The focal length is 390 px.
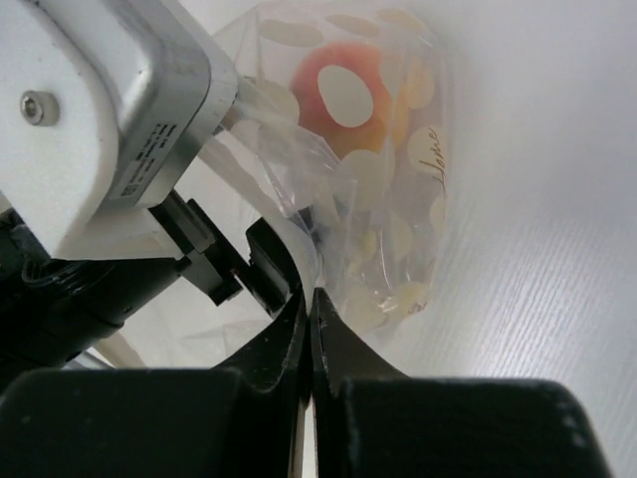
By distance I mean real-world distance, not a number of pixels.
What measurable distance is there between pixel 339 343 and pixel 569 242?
0.679 ft

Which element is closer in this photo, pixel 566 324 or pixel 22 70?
pixel 22 70

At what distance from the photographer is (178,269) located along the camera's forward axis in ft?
0.501

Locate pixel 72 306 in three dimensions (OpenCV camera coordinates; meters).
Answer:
(-0.086, 0.022, 0.135)

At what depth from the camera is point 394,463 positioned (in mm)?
29

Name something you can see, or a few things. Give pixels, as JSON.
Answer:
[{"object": "zip-top bag", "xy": [398, 190]}]

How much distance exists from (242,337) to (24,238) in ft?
0.672

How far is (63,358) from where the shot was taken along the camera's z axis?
0.466 feet

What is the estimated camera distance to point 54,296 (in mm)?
131

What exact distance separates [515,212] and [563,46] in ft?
0.338

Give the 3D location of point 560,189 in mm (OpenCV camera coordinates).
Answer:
(149, -32, 237)

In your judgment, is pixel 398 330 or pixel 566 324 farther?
pixel 398 330

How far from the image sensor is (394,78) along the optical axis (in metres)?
0.345

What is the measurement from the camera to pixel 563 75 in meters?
0.233

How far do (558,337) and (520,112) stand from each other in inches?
5.62

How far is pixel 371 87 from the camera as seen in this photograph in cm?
34.9

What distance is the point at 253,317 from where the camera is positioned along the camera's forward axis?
313 millimetres

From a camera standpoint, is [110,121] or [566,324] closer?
[110,121]
